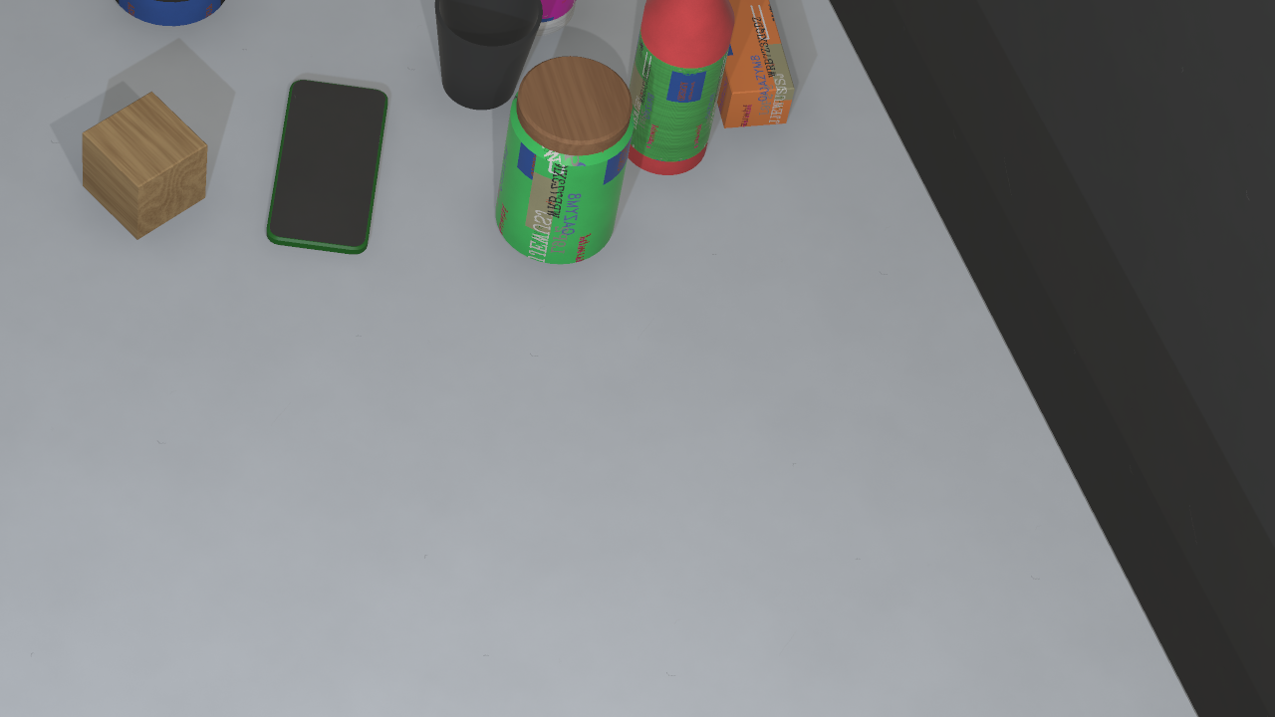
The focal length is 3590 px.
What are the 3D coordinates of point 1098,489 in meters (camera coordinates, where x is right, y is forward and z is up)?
(0.361, 2.813, -0.103)

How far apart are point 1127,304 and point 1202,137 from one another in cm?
21.0

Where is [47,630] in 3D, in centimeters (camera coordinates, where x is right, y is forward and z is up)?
(-36.3, 220.6, -16.7)

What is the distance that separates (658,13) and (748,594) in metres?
0.39

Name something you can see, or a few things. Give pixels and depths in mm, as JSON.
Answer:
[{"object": "cube", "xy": [144, 165], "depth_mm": 2351}, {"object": "phone", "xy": [328, 167], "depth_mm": 2432}]

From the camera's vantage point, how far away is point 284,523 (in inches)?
89.47

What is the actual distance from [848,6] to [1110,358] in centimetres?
48.6

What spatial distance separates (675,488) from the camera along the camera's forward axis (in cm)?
232.5

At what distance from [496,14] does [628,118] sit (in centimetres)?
19.9

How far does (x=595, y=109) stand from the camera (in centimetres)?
233.1

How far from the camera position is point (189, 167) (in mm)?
2371

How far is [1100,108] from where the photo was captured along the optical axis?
2659 mm

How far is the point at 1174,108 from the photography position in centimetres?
254.6

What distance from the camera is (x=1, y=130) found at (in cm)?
242.6

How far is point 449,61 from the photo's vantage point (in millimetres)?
2452

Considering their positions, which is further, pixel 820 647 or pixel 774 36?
pixel 774 36

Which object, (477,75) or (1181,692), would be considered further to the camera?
(477,75)

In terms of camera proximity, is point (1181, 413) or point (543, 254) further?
point (1181, 413)
